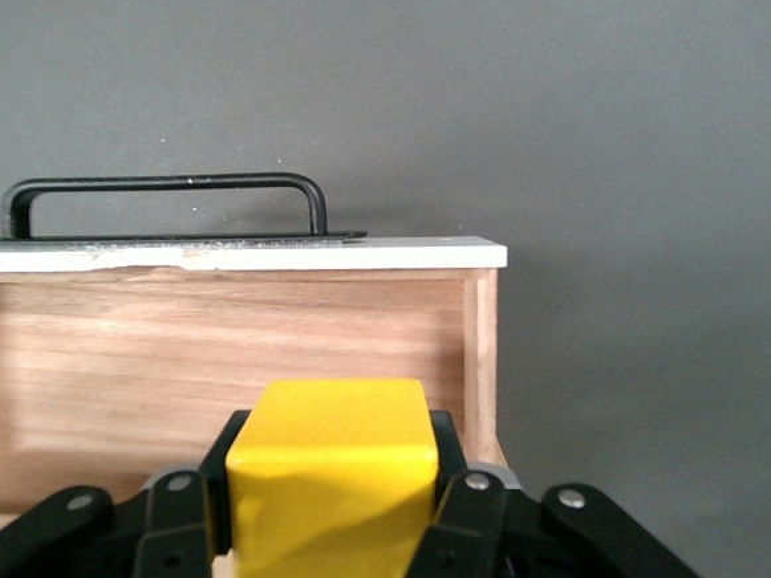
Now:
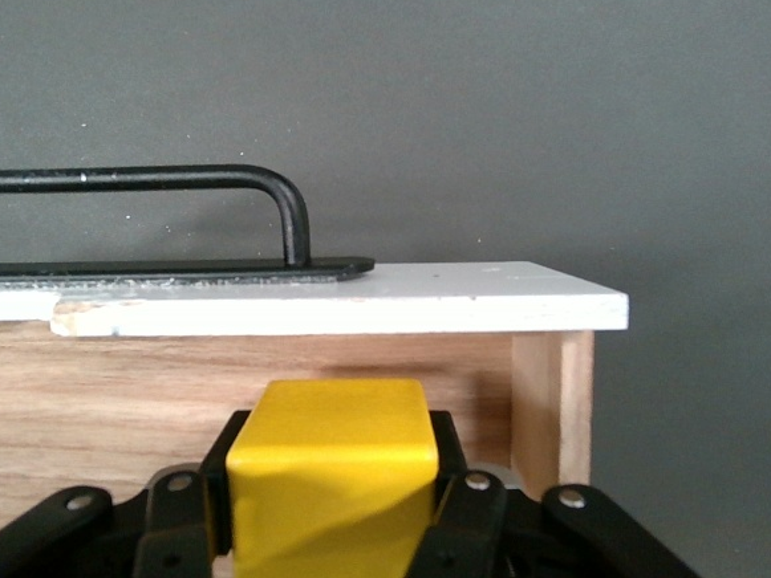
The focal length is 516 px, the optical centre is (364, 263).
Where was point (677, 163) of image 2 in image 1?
[618, 166]
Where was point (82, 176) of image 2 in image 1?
[187, 180]
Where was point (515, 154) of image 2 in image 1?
[489, 159]
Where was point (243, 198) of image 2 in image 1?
[280, 194]
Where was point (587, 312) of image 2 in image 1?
[485, 258]
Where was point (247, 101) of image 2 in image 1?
[284, 121]
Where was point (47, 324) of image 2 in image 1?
[156, 276]
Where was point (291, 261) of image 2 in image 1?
[315, 232]
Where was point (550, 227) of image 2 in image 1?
[517, 216]
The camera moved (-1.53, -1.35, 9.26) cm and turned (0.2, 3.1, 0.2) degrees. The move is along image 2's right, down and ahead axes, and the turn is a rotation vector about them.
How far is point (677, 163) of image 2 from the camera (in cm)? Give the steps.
Same point in image 1: (618, 166)
Lens distortion: small
With the camera's turn undone = (618, 166) rotated by (-0.2, -3.1, -0.2) degrees = (584, 169)
Shift in x = 584 - 677 = -93 px
Pixels from centre = 584 - 364 = 220 px
Depth = (focal length × move right - pixels from centre × move ahead) / shift = (516 × (-1.53) - 220 × 9.26) / (-93) = (-789.48 - 2037.2) / (-93) = -2826.68 / (-93) = 30.4 cm
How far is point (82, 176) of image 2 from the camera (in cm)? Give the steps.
Same point in image 1: (187, 180)
Lens distortion: small
With the camera's turn undone = (187, 180) rotated by (-0.2, -3.1, -0.2) degrees = (155, 181)
Shift in x = 155 - 82 = 73 px
Pixels from centre = 155 - 364 = -209 px
Depth = (focal length × move right - pixels from centre × move ahead) / shift = (516 × (-1.53) - (-209) × 9.26) / 73 = (-789.48 - (-1935.34)) / 73 = 1145.86 / 73 = 15.7 cm
